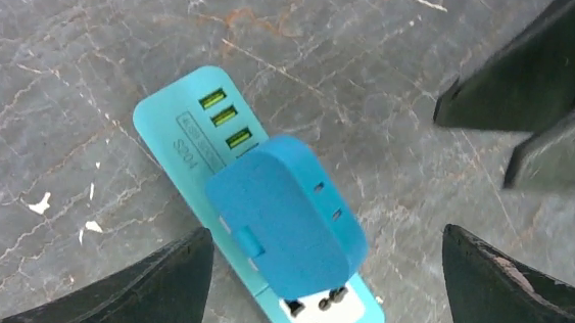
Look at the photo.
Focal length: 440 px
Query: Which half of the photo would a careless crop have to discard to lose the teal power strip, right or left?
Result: Left.
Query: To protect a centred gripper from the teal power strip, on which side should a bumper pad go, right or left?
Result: Left.
